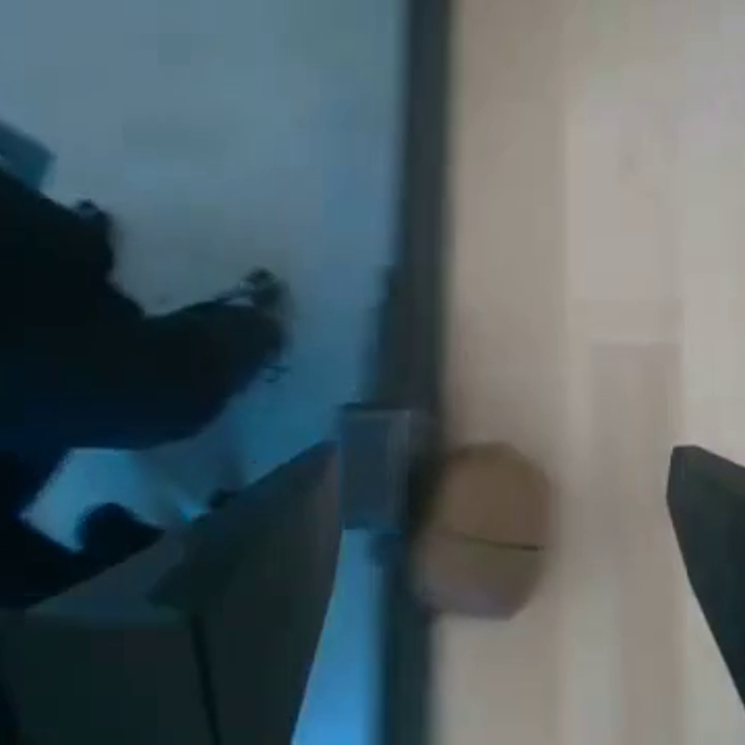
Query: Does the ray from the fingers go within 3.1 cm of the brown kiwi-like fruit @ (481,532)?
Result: Nope
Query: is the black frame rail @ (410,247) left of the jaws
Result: Yep
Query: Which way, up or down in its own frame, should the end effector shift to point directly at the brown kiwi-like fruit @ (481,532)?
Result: Down
